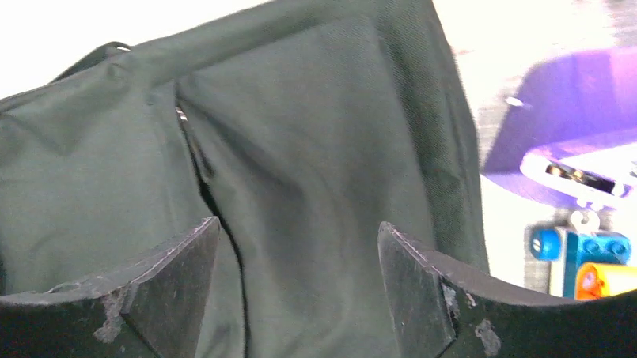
Input: Find: distance between gripper tips and the blocks at 591,257.
Output: 24.4 cm
